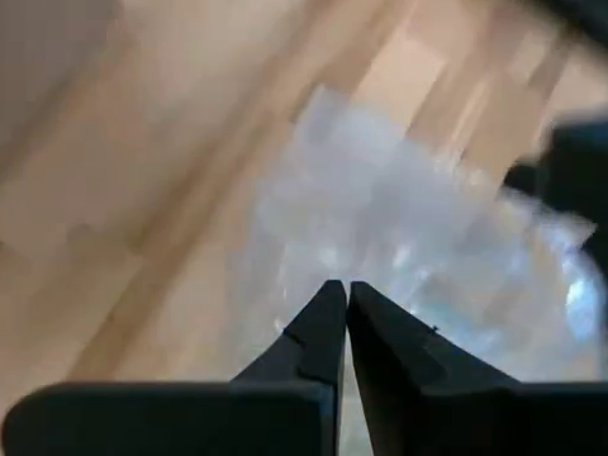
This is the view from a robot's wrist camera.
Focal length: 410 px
For this image, determine the depth of the spot at <371, 327>.
(1) 0.172 m
(2) 0.079 m
Answer: 2
For this image, determine the depth of the spot at <160, 61>.
(1) 0.122 m
(2) 0.544 m
(3) 0.258 m
Answer: 3
For this image, determine the depth of the spot at <388, 426>.
(1) 0.155 m
(2) 0.726 m
(3) 0.335 m
(4) 0.071 m
Answer: 4
For this image, determine the depth of the spot at <132, 200>.
(1) 0.092 m
(2) 0.148 m
(3) 0.379 m
(4) 0.237 m
Answer: 4
For this image, determine the depth of the spot at <25, 164>.
(1) 0.230 m
(2) 0.998 m
(3) 0.479 m
Answer: 1
For this image, determine the depth of the spot at <601, 109>.
(1) 0.320 m
(2) 0.183 m
Answer: 1
Depth reading at the spot at <299, 174>?
(1) 0.076 m
(2) 0.259 m
(3) 0.140 m
(4) 0.041 m
Answer: 2
